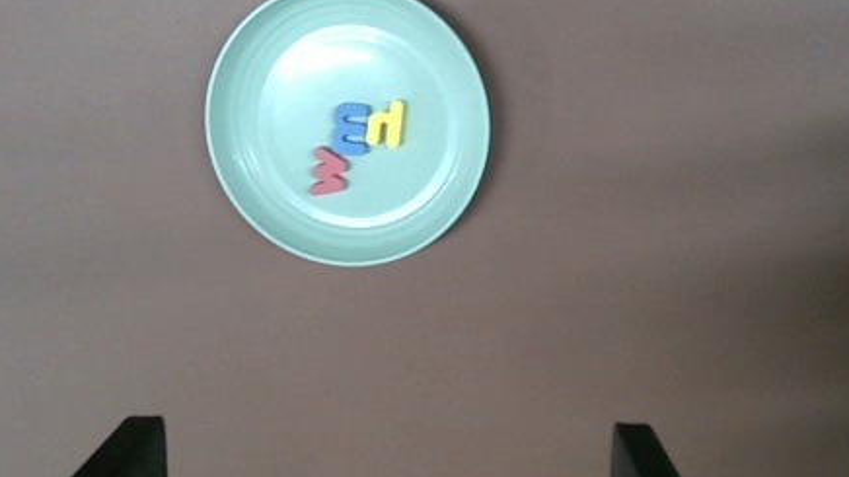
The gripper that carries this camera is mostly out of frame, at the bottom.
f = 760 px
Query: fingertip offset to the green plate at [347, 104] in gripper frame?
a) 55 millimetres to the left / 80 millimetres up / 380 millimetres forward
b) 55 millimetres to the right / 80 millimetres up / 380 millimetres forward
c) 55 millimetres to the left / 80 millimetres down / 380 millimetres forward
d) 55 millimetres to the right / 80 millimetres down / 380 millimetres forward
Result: a)
